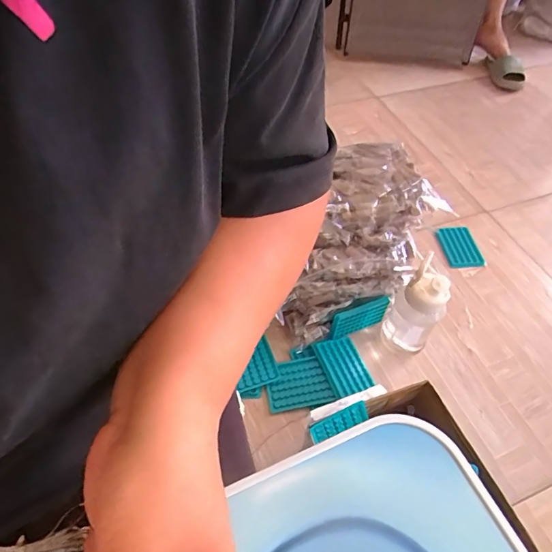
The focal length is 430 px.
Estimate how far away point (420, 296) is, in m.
0.77
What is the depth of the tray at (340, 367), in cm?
84.5
